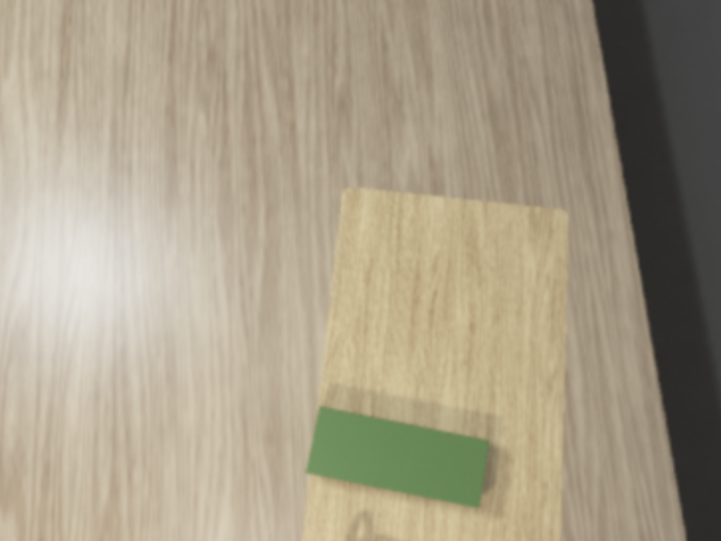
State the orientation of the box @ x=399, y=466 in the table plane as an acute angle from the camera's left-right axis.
Approx. 11 degrees.
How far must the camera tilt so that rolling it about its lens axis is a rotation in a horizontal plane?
Approx. 12 degrees.
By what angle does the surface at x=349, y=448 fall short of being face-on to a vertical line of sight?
Approx. 0 degrees.
